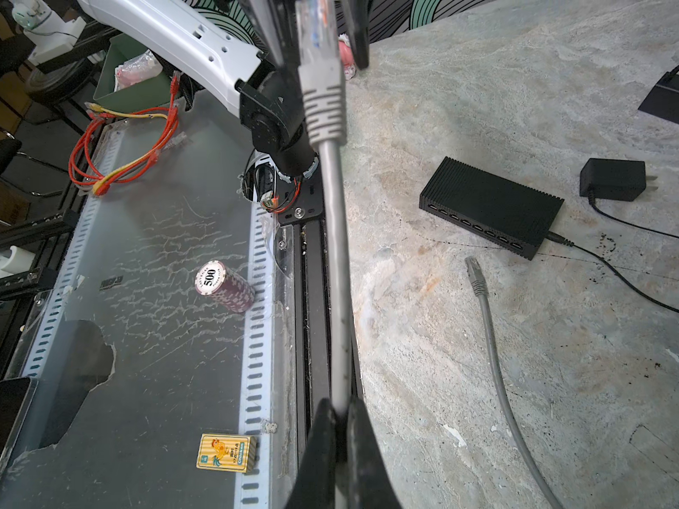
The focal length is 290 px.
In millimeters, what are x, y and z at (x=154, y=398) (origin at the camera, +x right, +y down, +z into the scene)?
(-234, 171, 366)

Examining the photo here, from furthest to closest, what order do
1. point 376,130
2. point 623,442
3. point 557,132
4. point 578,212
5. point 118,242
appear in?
point 118,242 → point 376,130 → point 557,132 → point 578,212 → point 623,442

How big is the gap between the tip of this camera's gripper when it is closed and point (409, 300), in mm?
255

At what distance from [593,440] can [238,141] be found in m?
0.605

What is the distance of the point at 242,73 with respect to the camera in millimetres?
321

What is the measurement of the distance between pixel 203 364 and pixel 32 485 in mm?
251

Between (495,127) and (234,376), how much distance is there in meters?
0.466

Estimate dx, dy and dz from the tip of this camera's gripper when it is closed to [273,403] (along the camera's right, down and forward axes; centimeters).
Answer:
(-7.3, 10.8, 23.1)

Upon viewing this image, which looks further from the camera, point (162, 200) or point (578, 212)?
point (162, 200)

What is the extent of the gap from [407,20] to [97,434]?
0.823 meters

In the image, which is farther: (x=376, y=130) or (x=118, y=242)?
(x=118, y=242)

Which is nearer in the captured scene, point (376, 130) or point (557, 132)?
point (557, 132)

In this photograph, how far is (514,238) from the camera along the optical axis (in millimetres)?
309

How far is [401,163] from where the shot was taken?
0.418m

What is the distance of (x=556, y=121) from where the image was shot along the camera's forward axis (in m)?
0.382

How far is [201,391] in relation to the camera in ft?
1.160

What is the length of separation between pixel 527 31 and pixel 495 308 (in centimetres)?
44.7

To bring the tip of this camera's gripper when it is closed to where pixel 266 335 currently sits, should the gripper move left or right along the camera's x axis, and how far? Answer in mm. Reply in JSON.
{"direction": "left", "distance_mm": 90}

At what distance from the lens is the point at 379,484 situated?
0.204ft

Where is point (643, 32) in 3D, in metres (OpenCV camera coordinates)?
(0.437, -0.300, 0.404)

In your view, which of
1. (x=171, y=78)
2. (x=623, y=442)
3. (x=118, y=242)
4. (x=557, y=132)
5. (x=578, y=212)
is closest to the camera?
(x=623, y=442)

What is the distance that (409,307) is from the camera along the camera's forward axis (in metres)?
0.333

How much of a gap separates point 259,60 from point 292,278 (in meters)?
0.249

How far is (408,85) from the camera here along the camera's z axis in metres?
0.480

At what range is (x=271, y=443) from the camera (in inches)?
12.21

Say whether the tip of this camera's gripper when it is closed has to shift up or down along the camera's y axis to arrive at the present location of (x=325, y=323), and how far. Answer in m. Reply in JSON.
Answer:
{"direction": "down", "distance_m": 0.030}

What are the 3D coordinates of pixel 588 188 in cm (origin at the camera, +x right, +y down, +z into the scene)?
(27.9, -6.9, 31.9)
